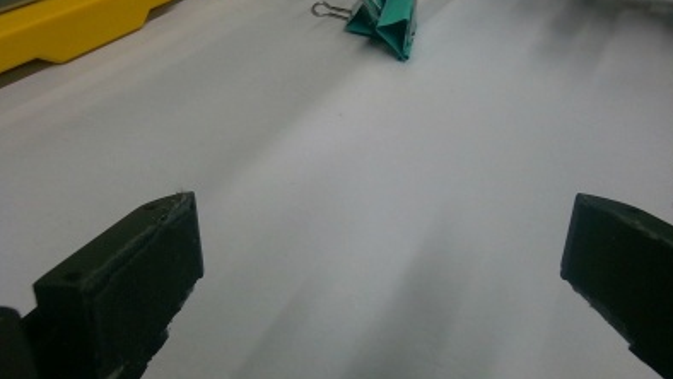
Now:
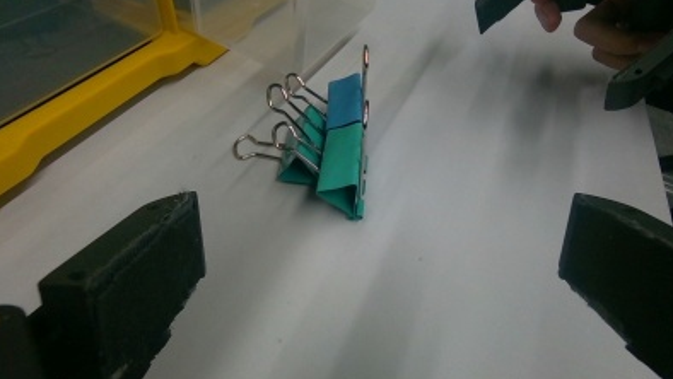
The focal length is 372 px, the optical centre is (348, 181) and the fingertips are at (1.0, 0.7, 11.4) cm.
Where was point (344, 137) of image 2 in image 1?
out of view
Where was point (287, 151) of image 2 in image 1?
out of view
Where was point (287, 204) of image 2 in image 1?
[349, 47]
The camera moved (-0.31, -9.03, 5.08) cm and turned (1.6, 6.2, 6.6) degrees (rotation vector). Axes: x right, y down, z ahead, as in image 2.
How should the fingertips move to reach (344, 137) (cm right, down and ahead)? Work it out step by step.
Same point in image 1: out of view, so can't triangulate
Depth ~ 18.8 cm
Right of the camera = (x - centre x) * depth / focal length = (344 - 348) * 18.8 / 372 = -0.2 cm
Down from the camera = (y - centre y) * depth / focal length = (137 - 181) * 18.8 / 372 = -2.2 cm
From the fingertips = (right, down, depth) - fingertips = (-0.2, -2.2, 18.8) - (1.0, 0.7, 11.4) = (-1.2, -2.9, 7.4) cm
Between the fingers? no
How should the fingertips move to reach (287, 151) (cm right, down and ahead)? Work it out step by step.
Same point in image 1: out of view, so can't triangulate
Depth ~ 19.5 cm
Right of the camera = (x - centre x) * depth / focal length = (287 - 348) * 19.5 / 372 = -3.2 cm
Down from the camera = (y - centre y) * depth / focal length = (151 - 181) * 19.5 / 372 = -1.6 cm
From the fingertips = (right, down, depth) - fingertips = (-3.2, -1.6, 19.5) - (1.0, 0.7, 11.4) = (-4.2, -2.3, 8.1) cm
Between the fingers? no
